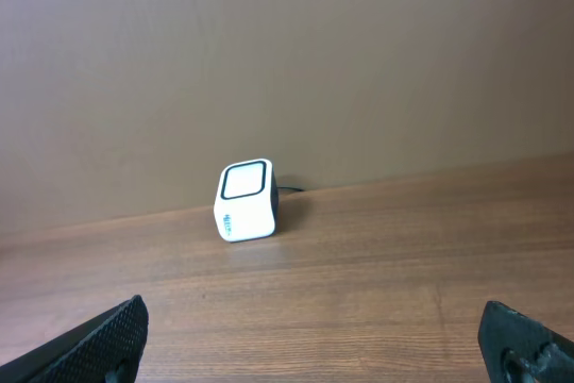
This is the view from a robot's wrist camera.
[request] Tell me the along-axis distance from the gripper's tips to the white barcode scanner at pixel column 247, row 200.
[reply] Close to 0.39m.
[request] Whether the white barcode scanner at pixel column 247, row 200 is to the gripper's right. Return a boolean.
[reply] false
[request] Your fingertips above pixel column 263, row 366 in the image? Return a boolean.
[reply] True.
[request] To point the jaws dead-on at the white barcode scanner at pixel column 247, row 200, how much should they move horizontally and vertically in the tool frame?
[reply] Go 0.10m to the left and 0.15m down.
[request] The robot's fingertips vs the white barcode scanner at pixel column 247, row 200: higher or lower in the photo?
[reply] The robot's fingertips are lower in the photo.
